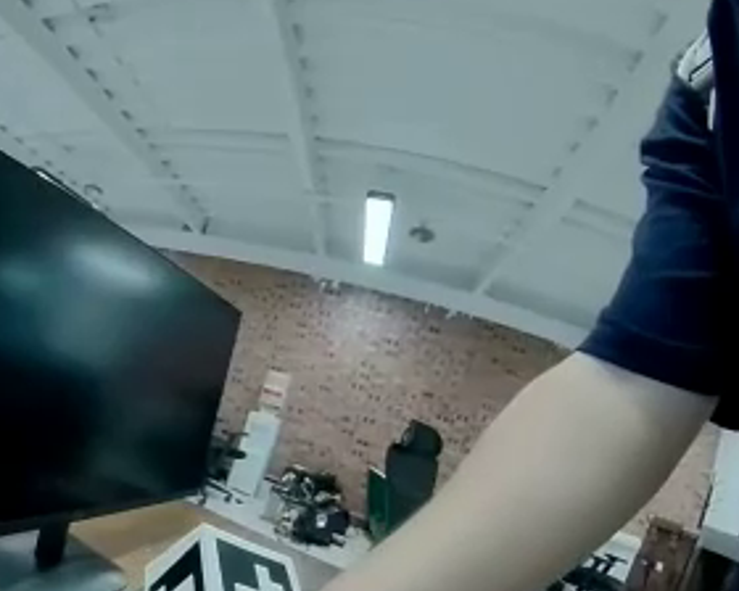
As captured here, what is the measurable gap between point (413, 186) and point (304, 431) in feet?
8.43

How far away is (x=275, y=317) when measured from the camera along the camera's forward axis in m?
4.45

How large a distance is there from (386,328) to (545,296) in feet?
5.64

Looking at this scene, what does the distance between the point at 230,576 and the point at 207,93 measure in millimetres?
3114

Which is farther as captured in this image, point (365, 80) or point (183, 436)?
point (365, 80)

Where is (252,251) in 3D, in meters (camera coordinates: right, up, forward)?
(-1.309, 0.541, 4.611)

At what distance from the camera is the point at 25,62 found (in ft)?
7.02

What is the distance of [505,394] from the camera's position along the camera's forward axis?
4.36m

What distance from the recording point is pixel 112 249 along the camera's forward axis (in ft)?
1.25

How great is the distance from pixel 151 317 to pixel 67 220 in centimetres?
17.7

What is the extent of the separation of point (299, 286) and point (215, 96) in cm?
235.0

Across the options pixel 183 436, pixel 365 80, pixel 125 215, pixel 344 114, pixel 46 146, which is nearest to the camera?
pixel 183 436

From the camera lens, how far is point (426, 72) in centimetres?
231.4

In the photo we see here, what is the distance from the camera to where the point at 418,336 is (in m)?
4.50

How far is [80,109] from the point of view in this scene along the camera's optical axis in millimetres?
2736

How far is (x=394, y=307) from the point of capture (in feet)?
15.07

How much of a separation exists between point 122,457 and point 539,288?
14.897 feet

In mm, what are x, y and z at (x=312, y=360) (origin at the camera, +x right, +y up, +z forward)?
(-586, -683, 4326)

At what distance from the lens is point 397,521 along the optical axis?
180.5 centimetres

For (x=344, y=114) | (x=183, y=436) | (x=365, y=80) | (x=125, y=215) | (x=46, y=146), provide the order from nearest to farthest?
(x=183, y=436) < (x=365, y=80) < (x=344, y=114) < (x=46, y=146) < (x=125, y=215)

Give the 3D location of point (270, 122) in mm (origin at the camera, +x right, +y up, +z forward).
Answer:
(-636, 1283, 2918)

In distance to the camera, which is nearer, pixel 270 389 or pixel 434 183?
pixel 434 183

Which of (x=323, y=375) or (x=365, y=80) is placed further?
(x=323, y=375)
